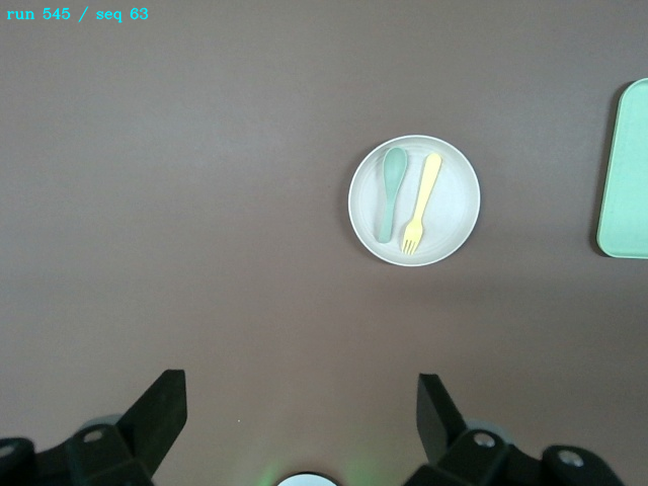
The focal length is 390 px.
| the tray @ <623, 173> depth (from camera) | 59.1 cm |
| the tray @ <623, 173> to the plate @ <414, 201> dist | 31.8 cm |
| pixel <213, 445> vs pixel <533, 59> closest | pixel <533, 59> |
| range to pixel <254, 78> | 59.6 cm |
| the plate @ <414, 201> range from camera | 61.9 cm |
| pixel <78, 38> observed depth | 59.5 cm |
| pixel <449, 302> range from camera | 64.8 cm |
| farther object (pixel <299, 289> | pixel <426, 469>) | pixel <299, 289> |
